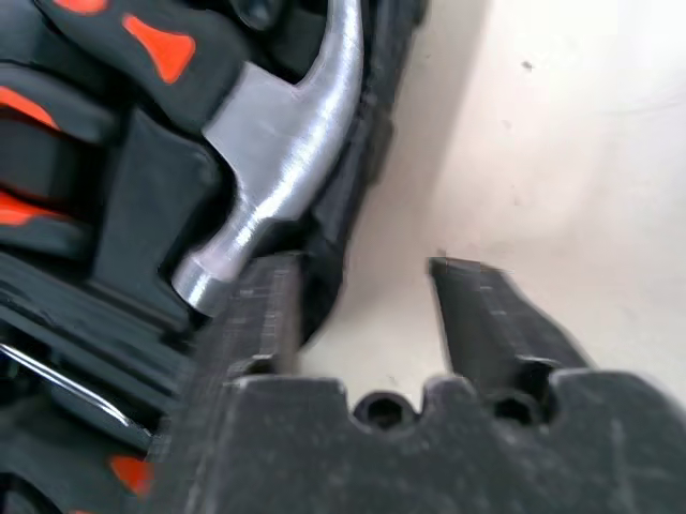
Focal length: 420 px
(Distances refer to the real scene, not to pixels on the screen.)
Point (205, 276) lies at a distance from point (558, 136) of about 9.6 cm.
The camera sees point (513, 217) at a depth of 11.1 cm.
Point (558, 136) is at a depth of 10.8 cm.
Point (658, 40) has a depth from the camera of 10.3 cm.
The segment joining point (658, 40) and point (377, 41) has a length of 6.8 cm.
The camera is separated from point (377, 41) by 10.1 cm.
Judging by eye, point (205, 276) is 10.5 cm from the camera.
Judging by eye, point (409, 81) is 11.7 cm from the camera.
